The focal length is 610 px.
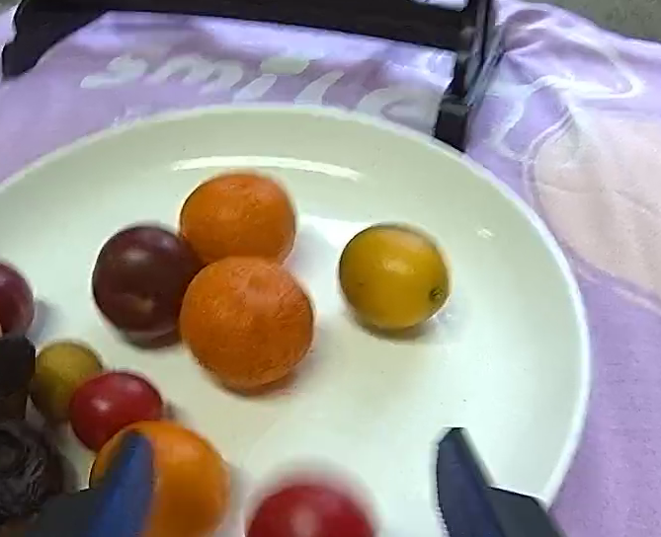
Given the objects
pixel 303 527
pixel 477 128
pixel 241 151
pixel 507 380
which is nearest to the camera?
pixel 303 527

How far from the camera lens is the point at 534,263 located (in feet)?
0.715

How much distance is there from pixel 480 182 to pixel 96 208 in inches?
6.88

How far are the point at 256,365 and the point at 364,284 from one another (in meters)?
0.047

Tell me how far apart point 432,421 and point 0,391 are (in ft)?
0.441

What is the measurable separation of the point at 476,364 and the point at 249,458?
3.35 inches

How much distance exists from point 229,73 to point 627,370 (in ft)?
0.965

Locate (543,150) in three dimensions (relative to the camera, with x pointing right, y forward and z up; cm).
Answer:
(11.8, 31.7, 6.5)

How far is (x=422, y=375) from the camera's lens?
0.209 metres

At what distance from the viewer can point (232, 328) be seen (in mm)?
188

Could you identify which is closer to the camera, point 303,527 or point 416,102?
point 303,527

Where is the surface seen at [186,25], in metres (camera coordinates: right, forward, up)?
(-0.109, 0.436, 0.189)

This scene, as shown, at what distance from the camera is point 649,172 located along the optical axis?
296mm

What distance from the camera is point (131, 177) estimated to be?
282 mm

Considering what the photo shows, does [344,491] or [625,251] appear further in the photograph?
[625,251]

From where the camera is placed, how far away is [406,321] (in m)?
0.209

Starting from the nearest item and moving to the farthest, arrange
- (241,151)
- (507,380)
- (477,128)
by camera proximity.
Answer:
(507,380) → (241,151) → (477,128)

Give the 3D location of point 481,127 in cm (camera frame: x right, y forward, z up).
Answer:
(8.7, 33.7, 8.1)

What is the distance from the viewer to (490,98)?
1.186 feet

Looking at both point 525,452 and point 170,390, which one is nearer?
point 525,452

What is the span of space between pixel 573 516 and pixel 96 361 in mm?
166

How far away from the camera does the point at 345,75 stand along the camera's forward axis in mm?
375

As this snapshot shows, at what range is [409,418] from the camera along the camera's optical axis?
0.197 metres
